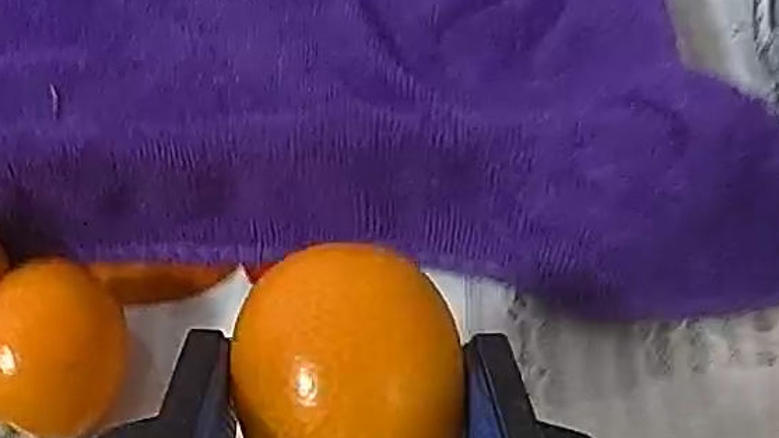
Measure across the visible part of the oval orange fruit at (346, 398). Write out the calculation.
True size ≈ 2.9 cm
Endpoints: (234, 398), (463, 398)
Apparent size = 463 - 234 = 229 px
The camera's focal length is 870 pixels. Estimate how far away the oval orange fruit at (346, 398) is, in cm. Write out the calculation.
Distance = focal length × true size / apparent size = 870 × 2.9 / 229 = 11.0 cm
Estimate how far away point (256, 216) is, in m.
0.176
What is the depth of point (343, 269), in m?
0.110
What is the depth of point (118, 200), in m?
0.175
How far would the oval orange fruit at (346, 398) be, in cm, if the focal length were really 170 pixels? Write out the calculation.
Distance = focal length × true size / apparent size = 170 × 2.9 / 229 = 2.2 cm
